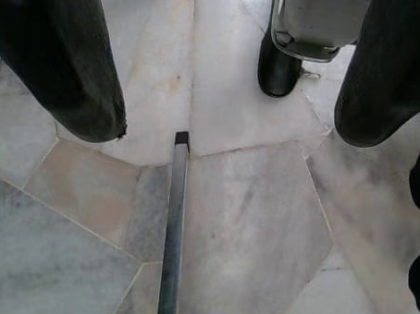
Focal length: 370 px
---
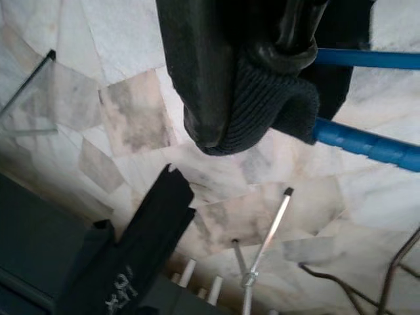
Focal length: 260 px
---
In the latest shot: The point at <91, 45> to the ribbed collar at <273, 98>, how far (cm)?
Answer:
My estimate is 104.0 centimetres.
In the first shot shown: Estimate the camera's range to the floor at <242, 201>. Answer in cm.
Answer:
About 62.9 centimetres.
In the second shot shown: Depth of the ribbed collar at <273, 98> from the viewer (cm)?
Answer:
About 6.6 centimetres from the camera.
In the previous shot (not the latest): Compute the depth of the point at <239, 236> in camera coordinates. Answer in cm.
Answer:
Around 63.1 centimetres.
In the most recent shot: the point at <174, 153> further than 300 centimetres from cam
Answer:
No.
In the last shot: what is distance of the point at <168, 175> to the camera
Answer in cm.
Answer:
Estimated at 88.3 centimetres.
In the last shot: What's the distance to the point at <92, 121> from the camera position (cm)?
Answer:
113.9 centimetres.
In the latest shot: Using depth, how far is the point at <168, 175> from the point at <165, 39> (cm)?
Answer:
Estimated: 82.6 centimetres.
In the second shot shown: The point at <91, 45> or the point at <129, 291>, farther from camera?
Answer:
The point at <91, 45> lies farther out.
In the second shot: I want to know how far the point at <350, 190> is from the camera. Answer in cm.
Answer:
91.7 centimetres or so.
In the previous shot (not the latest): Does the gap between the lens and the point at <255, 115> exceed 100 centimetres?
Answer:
No.
